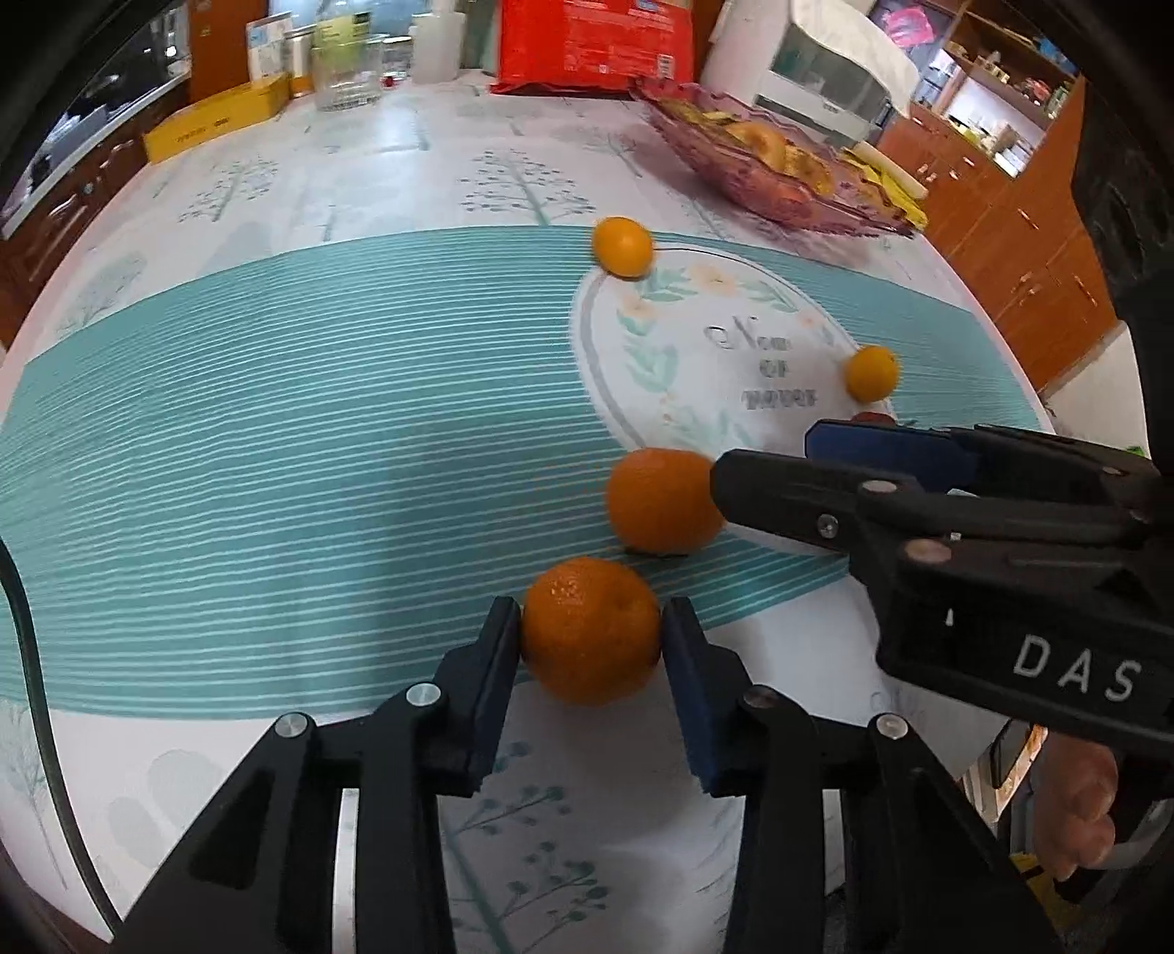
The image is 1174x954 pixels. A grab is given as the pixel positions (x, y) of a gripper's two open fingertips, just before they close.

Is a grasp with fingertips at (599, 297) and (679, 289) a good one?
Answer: No

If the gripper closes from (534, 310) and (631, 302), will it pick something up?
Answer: No

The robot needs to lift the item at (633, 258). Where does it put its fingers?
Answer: [[567, 244], [668, 277]]

